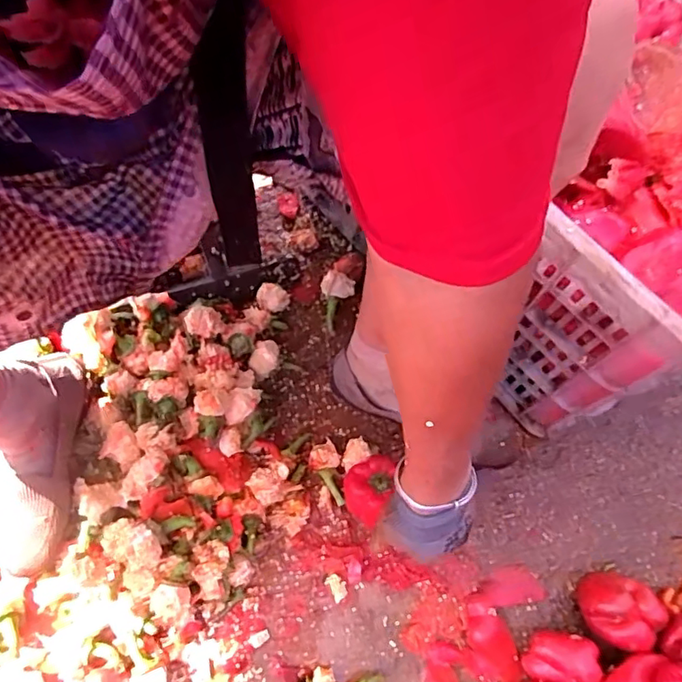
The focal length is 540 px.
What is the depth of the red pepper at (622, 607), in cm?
60.2
